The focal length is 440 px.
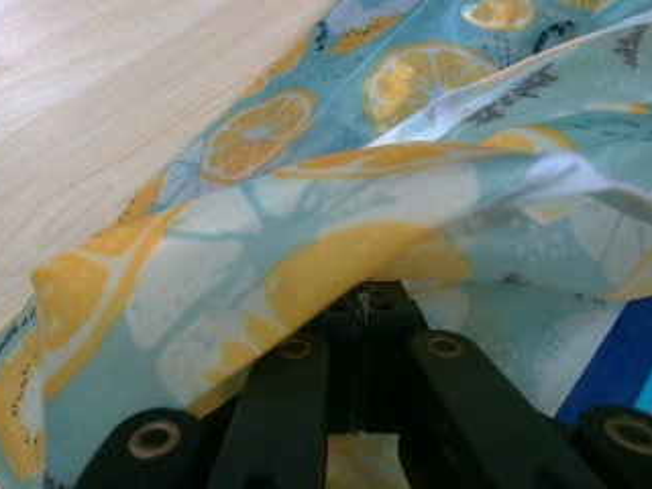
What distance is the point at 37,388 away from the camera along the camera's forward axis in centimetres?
13.6

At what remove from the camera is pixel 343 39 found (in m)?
0.18

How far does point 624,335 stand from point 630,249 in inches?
1.56

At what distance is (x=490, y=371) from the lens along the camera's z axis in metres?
0.07

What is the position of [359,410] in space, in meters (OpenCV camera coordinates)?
(0.006, 0.031, 0.082)

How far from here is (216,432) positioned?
62mm

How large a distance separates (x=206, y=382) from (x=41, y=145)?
17.2 centimetres

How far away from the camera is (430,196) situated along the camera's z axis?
0.273ft

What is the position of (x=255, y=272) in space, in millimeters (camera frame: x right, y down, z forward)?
(-12, 5, 76)

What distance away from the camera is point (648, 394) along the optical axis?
0.440ft

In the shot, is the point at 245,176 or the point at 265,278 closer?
the point at 265,278

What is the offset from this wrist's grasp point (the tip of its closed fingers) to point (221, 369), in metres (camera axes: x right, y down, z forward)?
(-0.022, 0.013, -0.042)

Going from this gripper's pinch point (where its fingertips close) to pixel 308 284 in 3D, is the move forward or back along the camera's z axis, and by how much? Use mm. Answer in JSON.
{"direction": "back", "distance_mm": 37}

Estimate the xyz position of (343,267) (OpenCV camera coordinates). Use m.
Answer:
(0.003, 0.004, 0.078)

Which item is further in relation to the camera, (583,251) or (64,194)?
(64,194)

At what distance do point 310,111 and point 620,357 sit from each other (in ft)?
0.42

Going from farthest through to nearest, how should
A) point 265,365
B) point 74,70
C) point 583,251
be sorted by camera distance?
point 74,70 → point 583,251 → point 265,365

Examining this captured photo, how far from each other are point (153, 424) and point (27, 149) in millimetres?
183

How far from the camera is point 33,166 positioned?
186 mm

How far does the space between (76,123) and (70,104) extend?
0.01m

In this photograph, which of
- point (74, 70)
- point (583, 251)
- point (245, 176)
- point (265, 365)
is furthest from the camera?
point (74, 70)

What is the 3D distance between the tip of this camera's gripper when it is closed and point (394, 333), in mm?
35

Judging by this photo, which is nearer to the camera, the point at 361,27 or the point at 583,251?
the point at 583,251

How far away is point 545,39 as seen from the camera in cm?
17.2

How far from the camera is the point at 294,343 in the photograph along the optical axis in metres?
0.07

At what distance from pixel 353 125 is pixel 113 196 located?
0.356 feet

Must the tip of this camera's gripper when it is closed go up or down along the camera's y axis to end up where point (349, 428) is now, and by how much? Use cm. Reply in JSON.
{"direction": "down", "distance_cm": 2.7}
